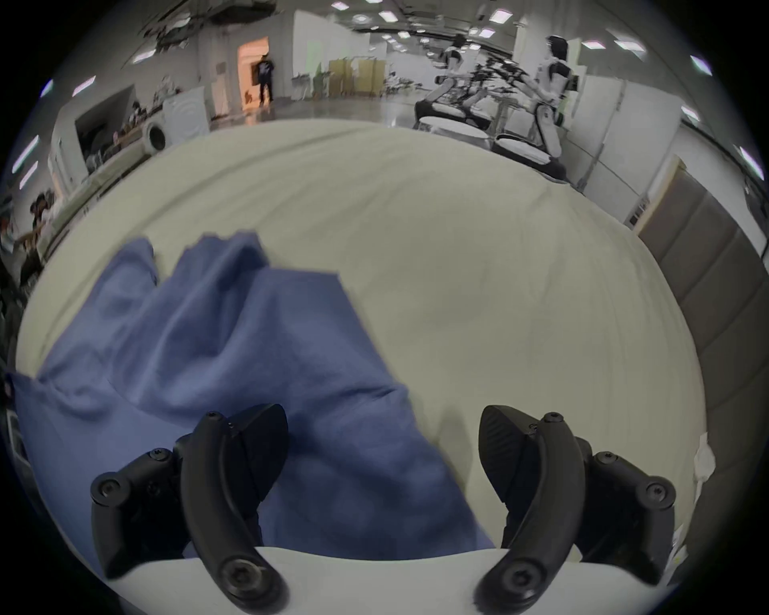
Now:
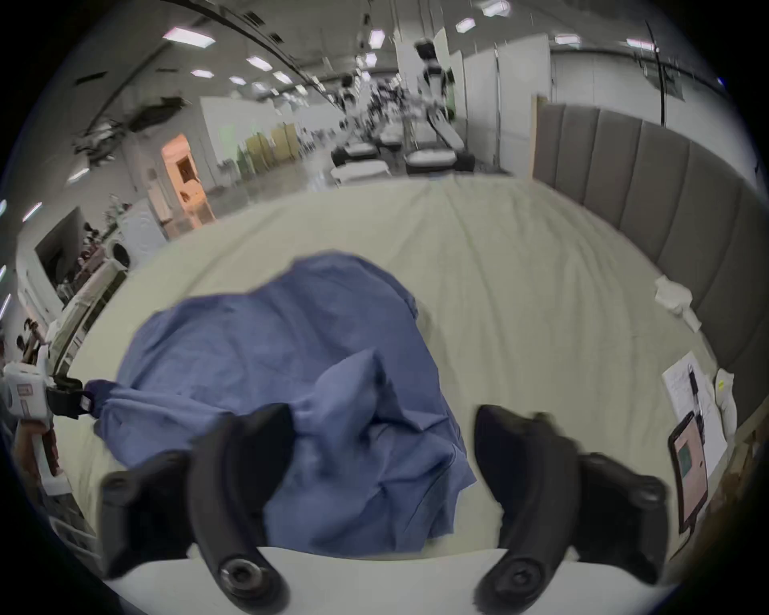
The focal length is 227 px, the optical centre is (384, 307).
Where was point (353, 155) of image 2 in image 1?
[439, 114]
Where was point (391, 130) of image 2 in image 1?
[485, 106]
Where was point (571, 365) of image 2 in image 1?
out of view
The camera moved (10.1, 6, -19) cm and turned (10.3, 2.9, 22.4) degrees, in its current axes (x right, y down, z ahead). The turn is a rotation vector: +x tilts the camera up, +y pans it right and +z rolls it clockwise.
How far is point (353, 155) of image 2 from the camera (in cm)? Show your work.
Match in image 1: (439, 114)
Lens distortion: too large to triangulate
Depth by eye: about 288.6 cm
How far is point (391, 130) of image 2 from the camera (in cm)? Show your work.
Match in image 1: (485, 106)
Lens distortion: too large to triangulate
Depth by eye: about 362.9 cm
